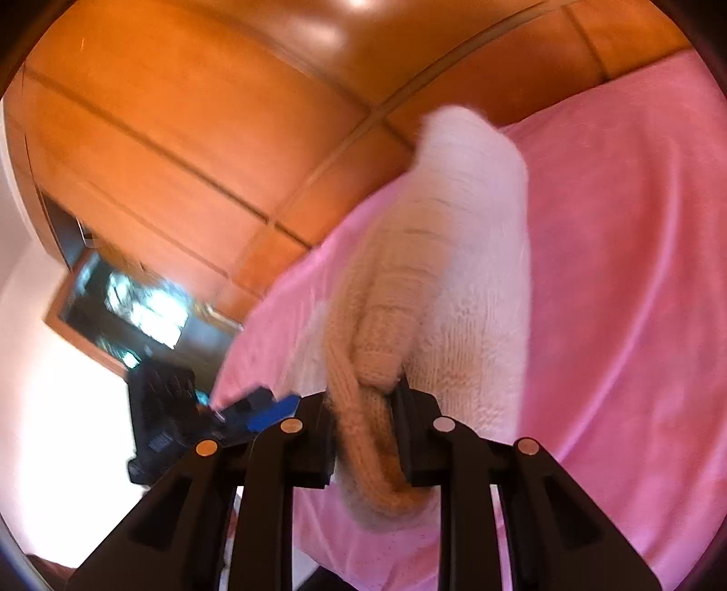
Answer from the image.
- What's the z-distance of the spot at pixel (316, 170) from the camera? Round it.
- That's 21 in.
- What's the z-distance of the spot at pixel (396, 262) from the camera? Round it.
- That's 5 in.
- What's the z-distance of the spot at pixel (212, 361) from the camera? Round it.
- That's 122 in.
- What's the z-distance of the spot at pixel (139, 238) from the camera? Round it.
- That's 29 in.
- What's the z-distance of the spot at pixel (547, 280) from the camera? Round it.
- That's 7 in.
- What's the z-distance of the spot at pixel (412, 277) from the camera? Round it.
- That's 5 in.
